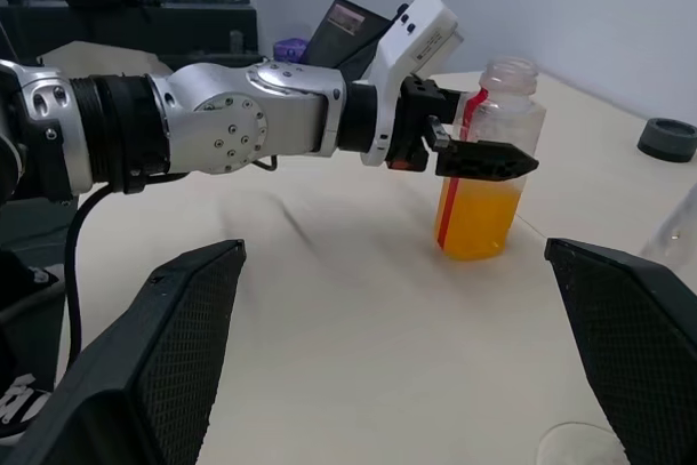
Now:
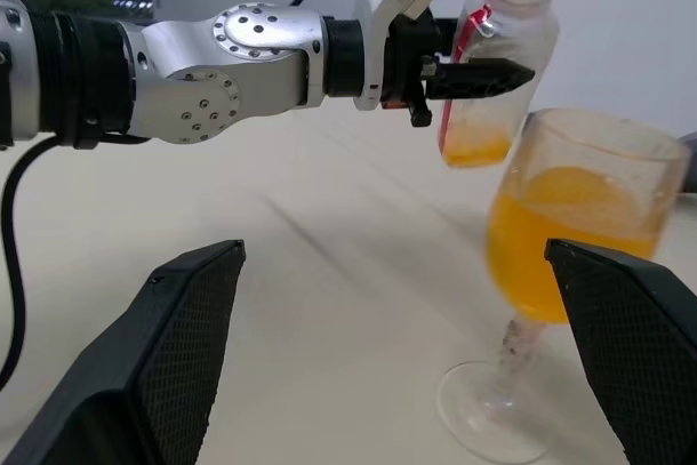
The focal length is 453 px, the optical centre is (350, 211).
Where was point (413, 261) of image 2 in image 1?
[515, 287]
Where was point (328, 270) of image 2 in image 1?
[423, 290]
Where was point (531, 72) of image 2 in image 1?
moved
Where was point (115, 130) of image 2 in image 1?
moved
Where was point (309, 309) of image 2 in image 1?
[403, 333]
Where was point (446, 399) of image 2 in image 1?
[552, 457]
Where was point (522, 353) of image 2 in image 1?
hidden
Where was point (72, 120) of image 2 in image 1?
moved
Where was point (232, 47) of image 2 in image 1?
moved
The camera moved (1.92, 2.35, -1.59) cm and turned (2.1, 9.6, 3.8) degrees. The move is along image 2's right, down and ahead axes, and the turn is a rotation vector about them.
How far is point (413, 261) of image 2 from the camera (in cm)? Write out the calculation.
Match in image 1: (515, 287)
Lens distortion: small
Corrected for the turn = (515, 287) rotated by (-2.1, -9.6, -3.8) degrees = (439, 292)
Parallax in y = 292 - 261 = 31 px
Pixels from centre = 292 - 211 = 81 px
Depth = (focal length × move down - pixels from centre × move ahead) / parallax = (453 × 2.35 - 81 × (-1.59)) / 31 = (1064.55 - (-128.79)) / 31 = 1193.34 / 31 = 38.5 cm
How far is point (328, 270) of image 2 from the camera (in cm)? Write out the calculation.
Match in image 1: (423, 290)
Lens distortion: small
Corrected for the turn = (423, 290) rotated by (-2.1, -9.6, -3.8) degrees = (352, 304)
Parallax in y = 304 - 270 = 34 px
Pixels from centre = 304 - 211 = 93 px
Depth = (focal length × move down - pixels from centre × move ahead) / parallax = (453 × 2.35 - 93 × (-1.59)) / 34 = (1064.55 - (-147.87)) / 34 = 1212.42 / 34 = 35.7 cm
